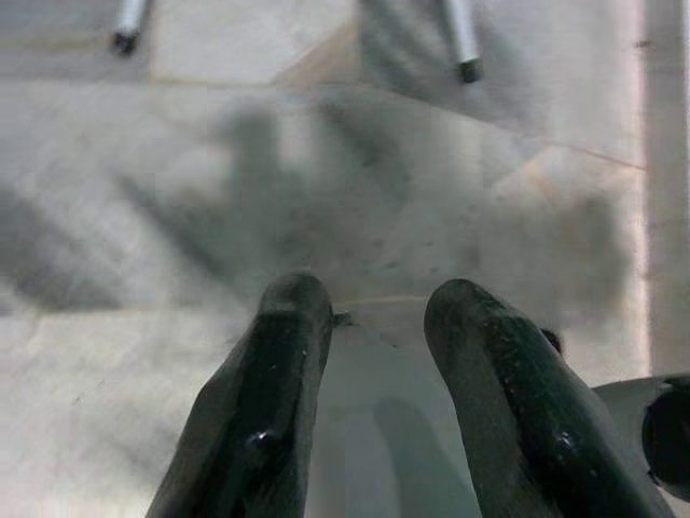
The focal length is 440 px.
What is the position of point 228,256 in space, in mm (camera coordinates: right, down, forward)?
(-170, -2, 619)

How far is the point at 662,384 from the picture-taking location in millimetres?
312

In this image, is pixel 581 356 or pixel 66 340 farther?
pixel 581 356

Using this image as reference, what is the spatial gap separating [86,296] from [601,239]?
0.768 metres

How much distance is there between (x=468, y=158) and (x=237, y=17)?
40.0 cm

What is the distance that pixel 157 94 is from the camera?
620mm

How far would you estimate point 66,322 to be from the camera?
59.2 centimetres

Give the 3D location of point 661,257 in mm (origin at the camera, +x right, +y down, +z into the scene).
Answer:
(494, -1, 687)

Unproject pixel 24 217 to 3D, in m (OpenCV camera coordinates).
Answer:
(-0.441, -0.055, 0.593)

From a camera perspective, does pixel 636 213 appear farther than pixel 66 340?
Yes

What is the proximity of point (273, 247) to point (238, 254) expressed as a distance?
49 mm

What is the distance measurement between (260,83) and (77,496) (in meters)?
0.620

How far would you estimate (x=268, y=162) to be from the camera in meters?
0.631

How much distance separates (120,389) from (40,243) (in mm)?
226

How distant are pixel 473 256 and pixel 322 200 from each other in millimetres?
240

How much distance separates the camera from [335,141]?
644 millimetres

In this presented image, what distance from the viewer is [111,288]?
0.601 metres

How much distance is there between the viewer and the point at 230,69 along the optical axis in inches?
24.95

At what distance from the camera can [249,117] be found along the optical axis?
0.632 m

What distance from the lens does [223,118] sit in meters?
0.629

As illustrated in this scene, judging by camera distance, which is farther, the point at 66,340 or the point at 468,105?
the point at 468,105
